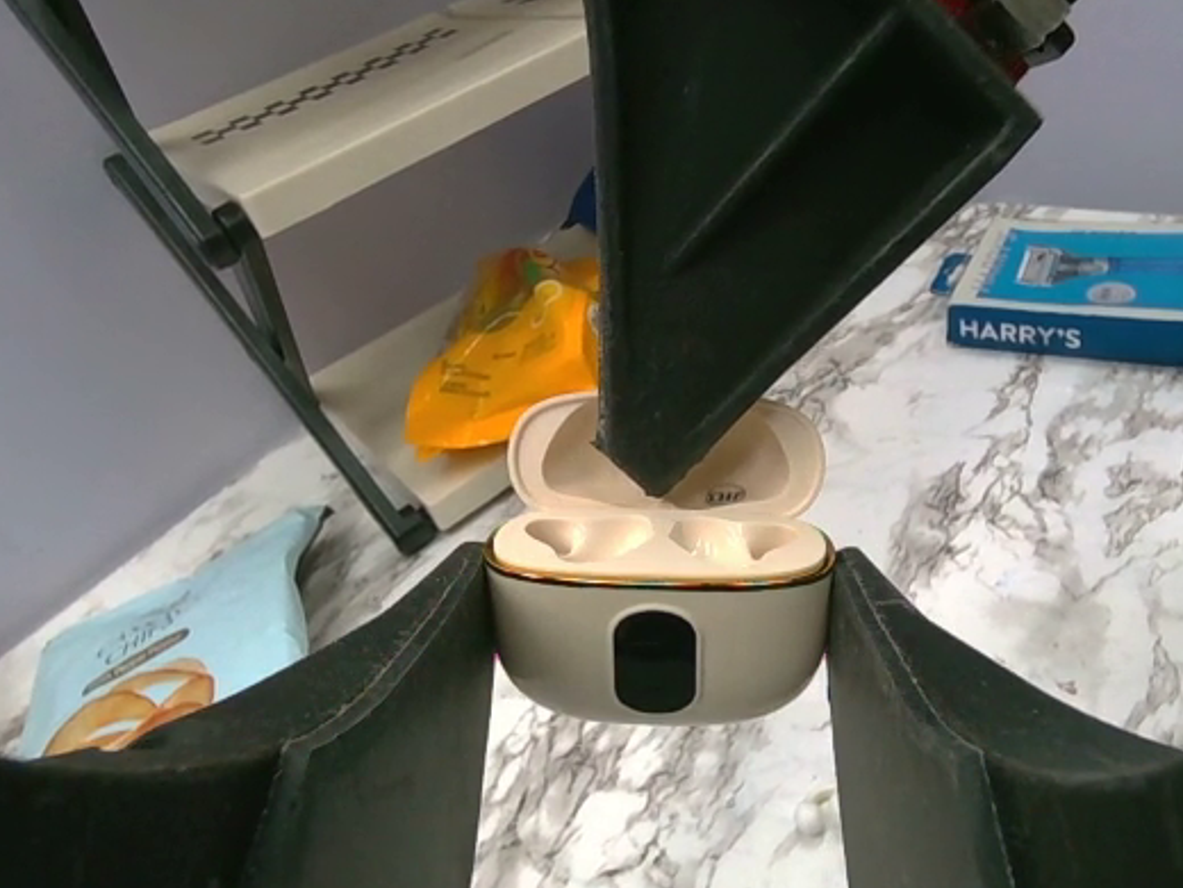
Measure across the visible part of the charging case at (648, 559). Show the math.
True size ≈ 5.1 cm
Opposite edges: (487, 550), (830, 571)
Size in the image = √((830 − 487)² + (571 − 550)²) = 344 px
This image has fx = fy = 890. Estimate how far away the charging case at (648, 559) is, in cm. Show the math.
Depth = focal length × true size / size in the image = 890 × 5.1 / 344 = 13.2 cm
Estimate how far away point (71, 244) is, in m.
0.572
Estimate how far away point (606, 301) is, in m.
0.137
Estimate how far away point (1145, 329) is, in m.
0.517
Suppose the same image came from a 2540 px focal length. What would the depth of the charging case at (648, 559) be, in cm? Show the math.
Depth = focal length × true size / size in the image = 2540 × 5.1 / 344 = 37.7 cm
